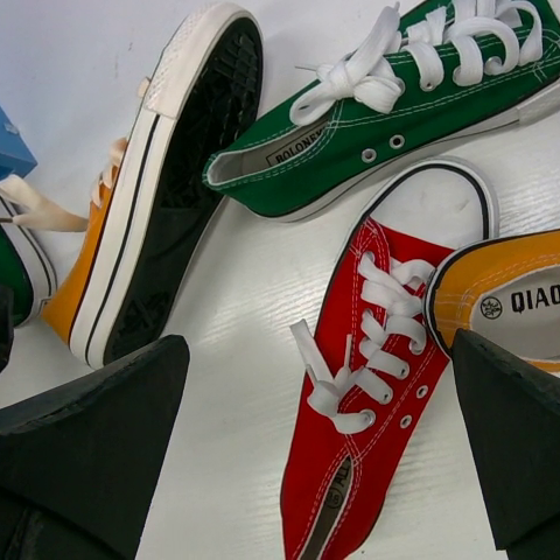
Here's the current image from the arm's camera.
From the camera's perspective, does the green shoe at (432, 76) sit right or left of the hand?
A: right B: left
A
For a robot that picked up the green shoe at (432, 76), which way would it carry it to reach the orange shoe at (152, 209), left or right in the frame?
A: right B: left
B
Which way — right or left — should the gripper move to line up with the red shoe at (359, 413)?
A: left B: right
B
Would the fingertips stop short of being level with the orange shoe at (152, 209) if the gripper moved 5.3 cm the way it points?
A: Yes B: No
A
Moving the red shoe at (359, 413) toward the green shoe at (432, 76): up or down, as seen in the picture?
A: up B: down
A
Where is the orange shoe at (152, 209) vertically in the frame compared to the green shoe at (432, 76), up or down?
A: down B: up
A
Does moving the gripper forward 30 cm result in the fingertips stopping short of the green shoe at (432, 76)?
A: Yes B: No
B
